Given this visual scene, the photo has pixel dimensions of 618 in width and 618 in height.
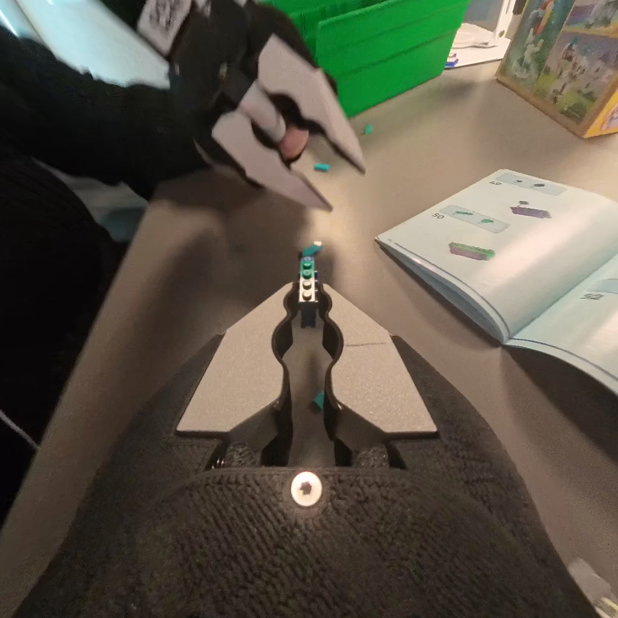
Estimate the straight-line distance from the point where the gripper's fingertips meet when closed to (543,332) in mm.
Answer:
148

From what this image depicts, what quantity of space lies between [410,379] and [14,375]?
0.856 ft

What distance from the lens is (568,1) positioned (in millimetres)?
282

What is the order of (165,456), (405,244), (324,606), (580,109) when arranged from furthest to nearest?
1. (580,109)
2. (405,244)
3. (165,456)
4. (324,606)

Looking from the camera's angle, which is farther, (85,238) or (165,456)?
(85,238)

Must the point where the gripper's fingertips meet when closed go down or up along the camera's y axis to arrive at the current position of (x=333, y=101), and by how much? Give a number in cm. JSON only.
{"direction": "up", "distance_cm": 11.2}

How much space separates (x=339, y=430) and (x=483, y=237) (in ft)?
0.684

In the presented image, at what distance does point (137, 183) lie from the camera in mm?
318

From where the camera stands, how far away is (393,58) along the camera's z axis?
339 millimetres

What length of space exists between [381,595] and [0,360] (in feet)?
0.835

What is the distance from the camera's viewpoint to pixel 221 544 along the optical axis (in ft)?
0.142

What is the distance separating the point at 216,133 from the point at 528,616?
0.242 m

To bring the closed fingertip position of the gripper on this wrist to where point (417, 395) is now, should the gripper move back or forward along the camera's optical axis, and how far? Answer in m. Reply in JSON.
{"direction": "back", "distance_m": 0.080}

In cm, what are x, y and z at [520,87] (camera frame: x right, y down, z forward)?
(28.7, -30.0, 35.2)

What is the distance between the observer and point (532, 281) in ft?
0.593

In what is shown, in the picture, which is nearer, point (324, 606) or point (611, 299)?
point (324, 606)

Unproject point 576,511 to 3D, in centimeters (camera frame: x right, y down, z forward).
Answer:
(12.7, 9.6, 12.3)

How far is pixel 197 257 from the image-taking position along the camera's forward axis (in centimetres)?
23.7

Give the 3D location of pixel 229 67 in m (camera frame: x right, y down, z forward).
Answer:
(-0.052, -0.159, 0.171)

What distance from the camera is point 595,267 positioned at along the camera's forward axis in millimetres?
191

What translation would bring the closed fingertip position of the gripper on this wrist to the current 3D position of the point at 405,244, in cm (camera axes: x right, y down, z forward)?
(8.1, -4.0, 6.2)

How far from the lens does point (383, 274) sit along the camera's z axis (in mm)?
210

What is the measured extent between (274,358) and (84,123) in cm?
36.0

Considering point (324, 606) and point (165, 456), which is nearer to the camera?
point (324, 606)

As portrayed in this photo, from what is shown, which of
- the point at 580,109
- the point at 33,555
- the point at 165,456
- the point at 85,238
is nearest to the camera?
the point at 165,456

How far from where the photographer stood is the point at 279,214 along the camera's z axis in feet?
0.860

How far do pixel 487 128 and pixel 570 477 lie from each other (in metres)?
0.371
